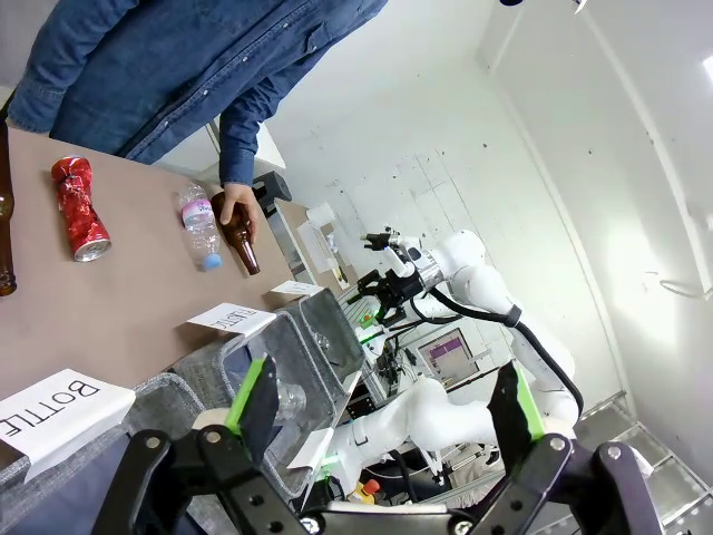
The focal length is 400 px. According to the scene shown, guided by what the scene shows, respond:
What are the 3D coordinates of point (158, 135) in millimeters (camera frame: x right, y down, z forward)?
(-370, -274, 622)

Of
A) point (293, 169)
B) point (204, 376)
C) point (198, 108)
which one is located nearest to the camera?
point (204, 376)

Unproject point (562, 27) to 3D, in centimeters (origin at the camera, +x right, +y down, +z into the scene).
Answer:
(124.0, -164.1, 193.9)

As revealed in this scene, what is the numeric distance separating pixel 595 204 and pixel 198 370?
3.089 meters

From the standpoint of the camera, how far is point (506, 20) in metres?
2.518

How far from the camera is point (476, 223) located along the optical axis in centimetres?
348.7

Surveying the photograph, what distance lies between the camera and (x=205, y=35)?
1.564 feet

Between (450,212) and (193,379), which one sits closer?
(193,379)

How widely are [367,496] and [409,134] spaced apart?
317.9 cm

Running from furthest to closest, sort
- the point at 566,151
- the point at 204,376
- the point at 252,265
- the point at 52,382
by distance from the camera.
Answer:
the point at 566,151, the point at 252,265, the point at 204,376, the point at 52,382

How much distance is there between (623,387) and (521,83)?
118.07 inches

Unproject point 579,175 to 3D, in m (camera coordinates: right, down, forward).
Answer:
(1.675, -0.879, 2.746)

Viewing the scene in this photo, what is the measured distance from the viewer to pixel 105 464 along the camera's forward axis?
0.315 meters

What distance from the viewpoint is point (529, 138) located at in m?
3.304

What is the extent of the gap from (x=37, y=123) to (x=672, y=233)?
2.761 m

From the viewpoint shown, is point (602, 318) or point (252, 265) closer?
point (252, 265)

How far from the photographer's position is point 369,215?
3607 millimetres

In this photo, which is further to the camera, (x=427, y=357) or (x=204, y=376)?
(x=427, y=357)

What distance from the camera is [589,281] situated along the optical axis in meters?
3.340

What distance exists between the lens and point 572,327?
11.301ft

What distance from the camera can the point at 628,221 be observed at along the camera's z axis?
7.720ft

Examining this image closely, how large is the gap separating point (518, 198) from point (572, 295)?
1.032 meters

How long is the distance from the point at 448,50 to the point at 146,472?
3798 mm
